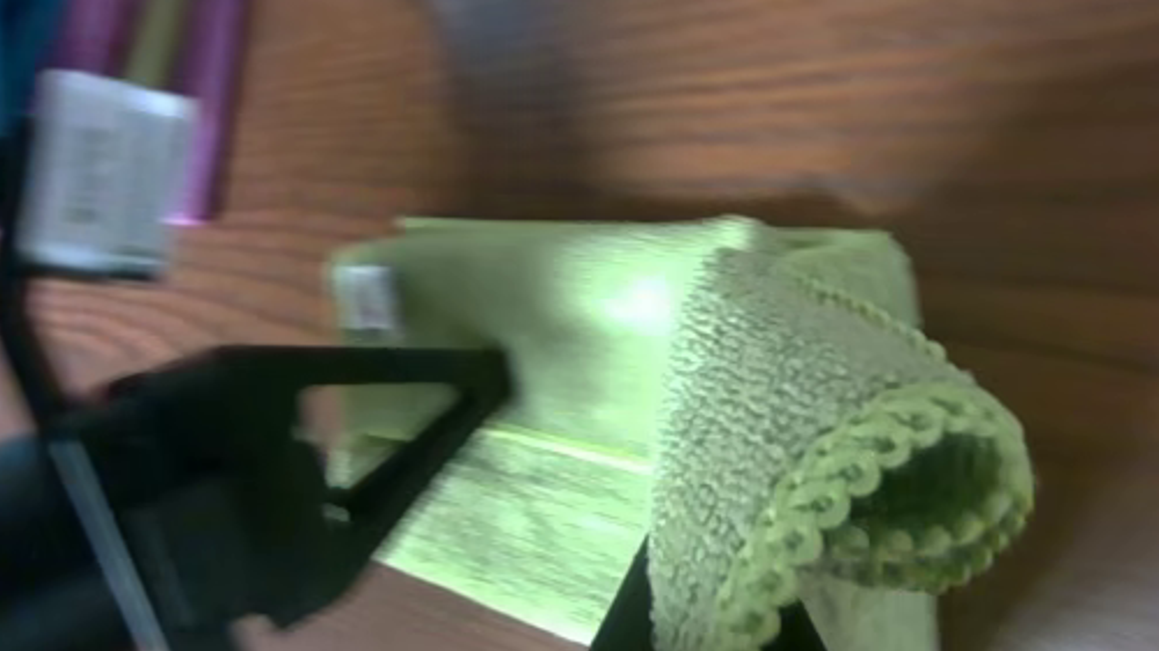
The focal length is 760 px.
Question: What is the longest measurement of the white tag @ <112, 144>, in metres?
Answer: Around 0.040 m, longest side.

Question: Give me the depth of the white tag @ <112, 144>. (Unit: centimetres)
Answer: About 15.6 cm from the camera.

